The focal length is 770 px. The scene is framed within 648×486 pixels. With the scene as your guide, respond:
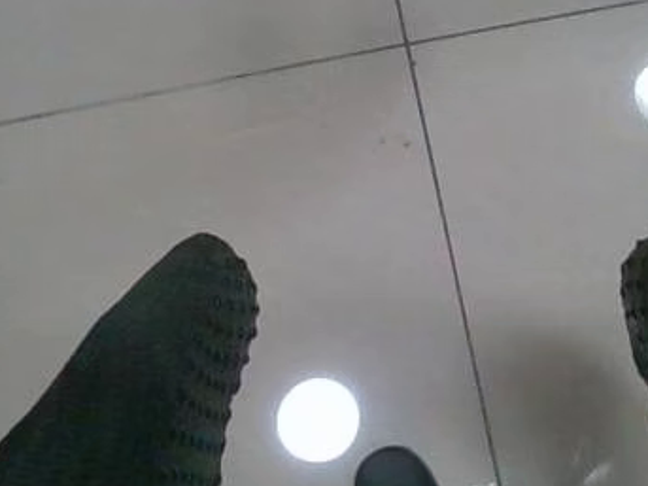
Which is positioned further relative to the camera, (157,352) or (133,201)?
(133,201)

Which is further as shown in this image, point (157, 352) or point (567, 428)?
point (567, 428)

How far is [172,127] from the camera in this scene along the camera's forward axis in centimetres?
70.0

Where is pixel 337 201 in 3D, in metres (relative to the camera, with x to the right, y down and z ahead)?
(0.012, -0.037, 0.676)

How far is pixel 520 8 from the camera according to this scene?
0.692m

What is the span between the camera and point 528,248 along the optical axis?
65.5cm

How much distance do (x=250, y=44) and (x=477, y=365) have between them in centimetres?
35.6

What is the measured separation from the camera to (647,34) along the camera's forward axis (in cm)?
67.4

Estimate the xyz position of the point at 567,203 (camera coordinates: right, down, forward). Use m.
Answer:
(0.213, -0.035, 0.652)

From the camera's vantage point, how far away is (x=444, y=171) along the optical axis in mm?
669

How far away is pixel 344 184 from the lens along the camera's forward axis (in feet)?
2.222

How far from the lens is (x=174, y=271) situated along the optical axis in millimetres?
96

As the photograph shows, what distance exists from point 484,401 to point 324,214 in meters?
0.212

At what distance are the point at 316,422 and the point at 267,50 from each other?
0.338 meters

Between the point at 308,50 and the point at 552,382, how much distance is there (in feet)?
1.206

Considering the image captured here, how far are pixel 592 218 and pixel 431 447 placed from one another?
0.792 ft

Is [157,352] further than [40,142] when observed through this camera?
No

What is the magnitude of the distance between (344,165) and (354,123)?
39mm

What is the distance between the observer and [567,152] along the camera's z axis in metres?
0.662

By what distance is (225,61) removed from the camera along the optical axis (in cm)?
70.6

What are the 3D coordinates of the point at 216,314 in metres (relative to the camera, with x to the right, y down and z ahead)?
(-0.012, 0.008, 0.089)
